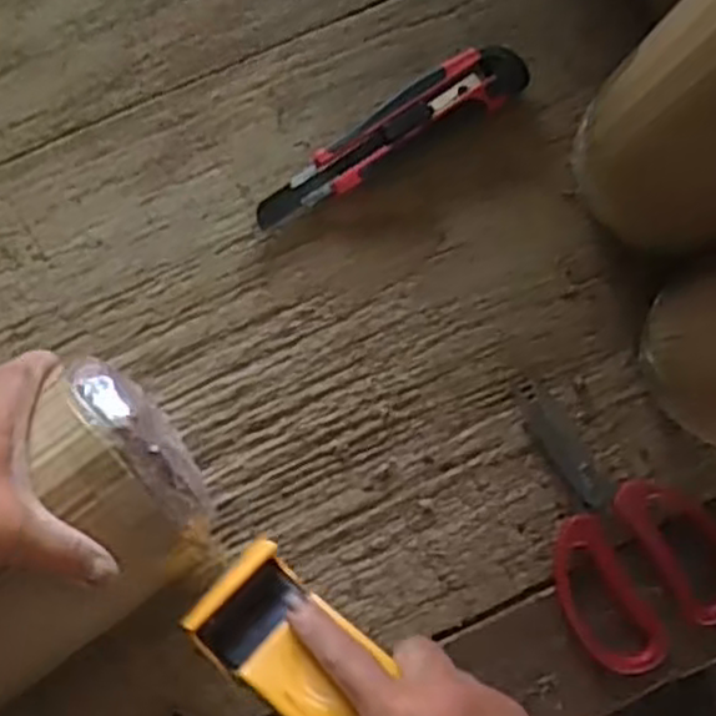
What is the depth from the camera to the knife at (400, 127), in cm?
56.7
